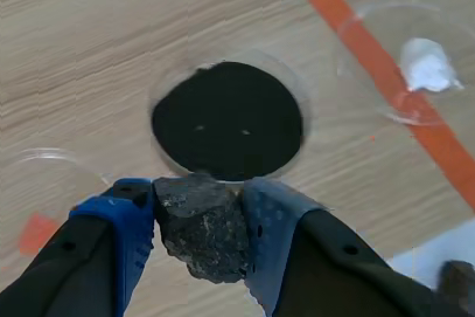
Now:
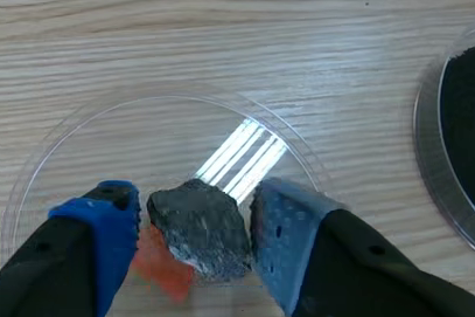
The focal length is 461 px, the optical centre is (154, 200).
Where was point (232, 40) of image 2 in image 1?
[49, 122]
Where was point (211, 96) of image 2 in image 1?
[44, 154]
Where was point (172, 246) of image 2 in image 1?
moved
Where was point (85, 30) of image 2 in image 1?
out of view
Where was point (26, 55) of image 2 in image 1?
out of view
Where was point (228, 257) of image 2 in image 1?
moved
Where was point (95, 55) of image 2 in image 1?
out of view
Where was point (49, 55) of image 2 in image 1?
out of view
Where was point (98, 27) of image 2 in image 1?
out of view
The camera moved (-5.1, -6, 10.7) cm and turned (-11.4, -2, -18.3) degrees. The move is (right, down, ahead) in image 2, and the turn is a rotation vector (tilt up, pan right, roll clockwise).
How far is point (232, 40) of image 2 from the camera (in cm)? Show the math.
In image 1: (49, 122)
Lens distortion: small
Corrected for the turn = (49, 122) rotated by (11.4, 2, 18.3) degrees = (106, -4)
Disparity in x = 106 − 232 = -126 px
Pixels from centre = 106 − 154 = -48 px
Depth = (focal length × move right − pixels from centre × move ahead) / disparity = (461 × (-5.1) − (-48) × 10.7) / (-126) = (-2351.1 − (-513.6)) / (-126) = -1837.5 / (-126) = 14.6 cm
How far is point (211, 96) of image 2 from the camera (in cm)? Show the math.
In image 1: (44, 154)
Lens distortion: small
Corrected for the turn = (44, 154) rotated by (11.4, 2, 18.3) degrees = (92, 29)
Disparity in x = 92 − 211 = -119 px
Pixels from centre = 92 − 154 = -62 px
Depth = (focal length × move right − pixels from centre × move ahead) / disparity = (461 × (-5.1) − (-62) × 10.7) / (-119) = (-2351.1 − (-663.4)) / (-119) = -1687.7 / (-119) = 14.2 cm
